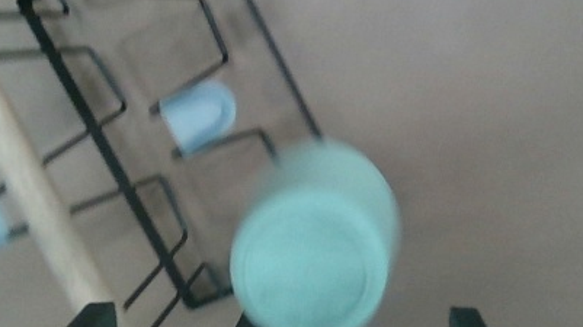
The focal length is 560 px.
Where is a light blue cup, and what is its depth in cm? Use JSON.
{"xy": [316, 241], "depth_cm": 22.0}
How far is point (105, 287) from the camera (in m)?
0.185
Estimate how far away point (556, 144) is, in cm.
33.4
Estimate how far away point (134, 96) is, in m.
0.357
